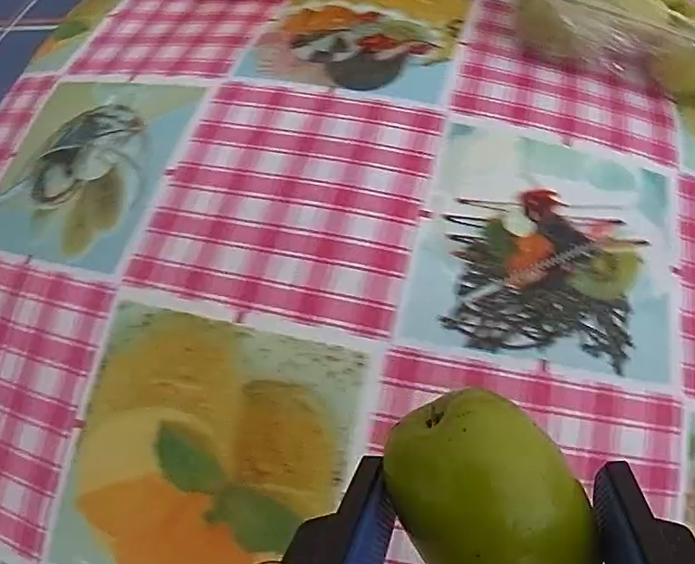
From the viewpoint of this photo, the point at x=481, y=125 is 0.264 m away.
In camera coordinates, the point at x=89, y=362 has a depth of 0.221 m.
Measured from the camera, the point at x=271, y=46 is 0.301 m away.
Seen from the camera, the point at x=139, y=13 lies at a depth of 0.338 m.
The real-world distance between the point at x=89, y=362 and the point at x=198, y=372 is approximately 0.053 m.
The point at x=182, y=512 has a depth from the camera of 0.191 m.
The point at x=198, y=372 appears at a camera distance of 0.215 m.
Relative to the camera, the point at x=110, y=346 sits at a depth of 0.224 m.
